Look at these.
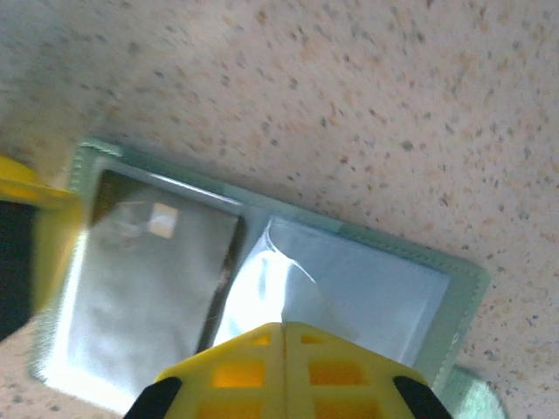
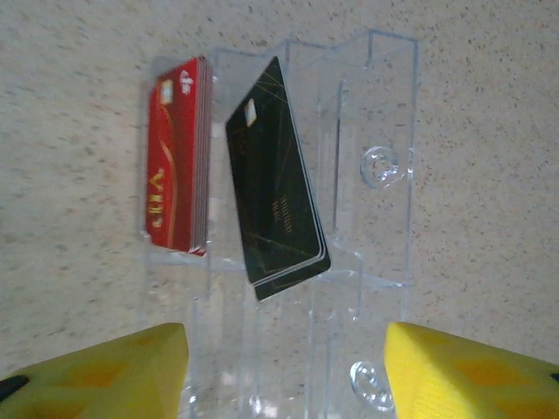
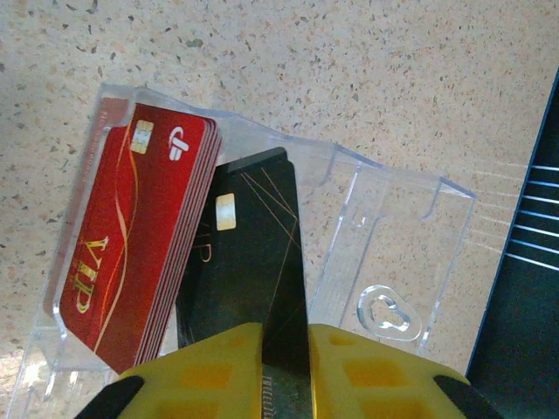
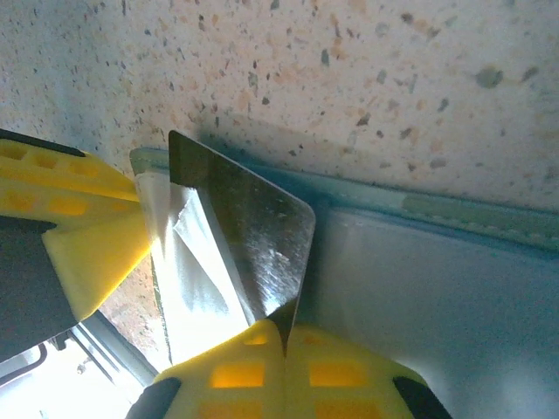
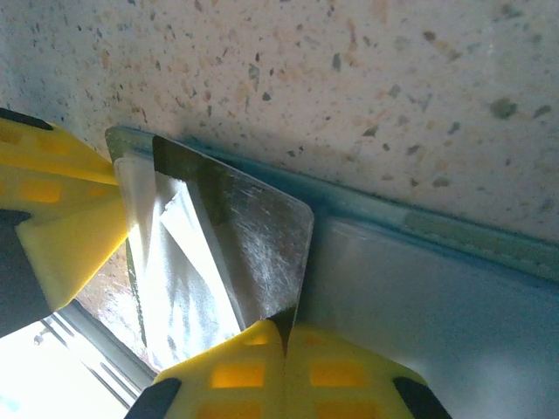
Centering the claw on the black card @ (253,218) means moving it 0.3in to the left and 1.3in up.
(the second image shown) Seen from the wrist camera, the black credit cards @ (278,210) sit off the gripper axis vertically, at 0.5in up.
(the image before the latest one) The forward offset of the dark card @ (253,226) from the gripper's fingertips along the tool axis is 0.3in.
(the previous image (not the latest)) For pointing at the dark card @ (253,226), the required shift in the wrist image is up.
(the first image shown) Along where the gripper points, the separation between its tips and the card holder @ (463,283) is 1.4in.
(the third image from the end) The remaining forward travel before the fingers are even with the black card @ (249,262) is 0.5in.
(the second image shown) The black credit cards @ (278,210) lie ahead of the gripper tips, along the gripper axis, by 2.1in.
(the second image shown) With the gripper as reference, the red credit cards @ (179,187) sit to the left.
